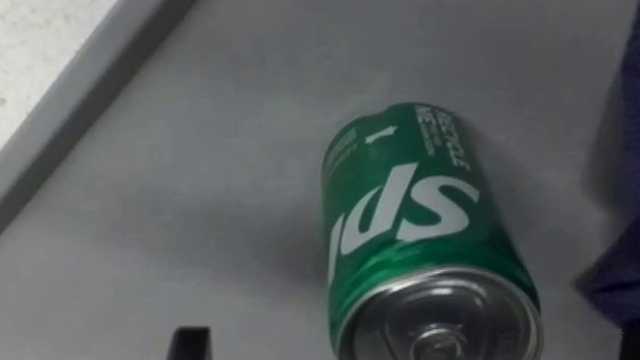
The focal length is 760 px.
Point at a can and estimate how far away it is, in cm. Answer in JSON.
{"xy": [406, 206], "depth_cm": 20.9}
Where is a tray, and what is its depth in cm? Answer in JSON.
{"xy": [225, 132], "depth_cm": 28.2}
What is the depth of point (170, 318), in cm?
33.2
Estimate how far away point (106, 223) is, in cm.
30.6
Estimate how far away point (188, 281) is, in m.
0.321
